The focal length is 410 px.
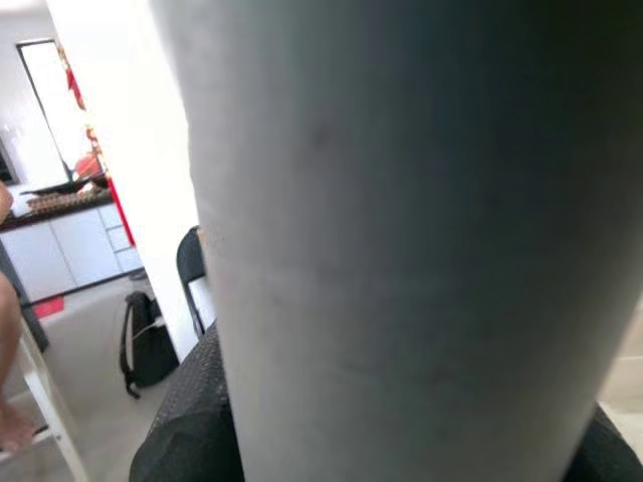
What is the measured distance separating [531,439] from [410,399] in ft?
0.074

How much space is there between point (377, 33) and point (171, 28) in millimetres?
25

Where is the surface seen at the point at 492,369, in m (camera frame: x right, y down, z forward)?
(0.023, 0.018, 0.054)

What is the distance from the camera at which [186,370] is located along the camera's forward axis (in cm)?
7.3

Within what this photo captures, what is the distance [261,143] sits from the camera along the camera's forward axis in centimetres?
4.8

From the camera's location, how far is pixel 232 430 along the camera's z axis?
6.6cm

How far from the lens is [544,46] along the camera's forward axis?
0.041 metres

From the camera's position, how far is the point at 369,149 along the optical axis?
4.5 cm

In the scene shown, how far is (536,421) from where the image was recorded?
0.060 m

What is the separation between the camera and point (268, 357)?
5.7 cm

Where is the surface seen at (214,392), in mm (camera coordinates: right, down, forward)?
(-17, 26, 67)

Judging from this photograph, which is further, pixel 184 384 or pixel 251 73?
pixel 184 384

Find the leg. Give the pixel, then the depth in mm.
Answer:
(402, 242), 47 mm

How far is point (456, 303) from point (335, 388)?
0.020m

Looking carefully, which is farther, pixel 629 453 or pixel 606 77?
pixel 629 453

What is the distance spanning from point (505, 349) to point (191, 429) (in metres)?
0.048

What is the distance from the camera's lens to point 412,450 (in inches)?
2.28
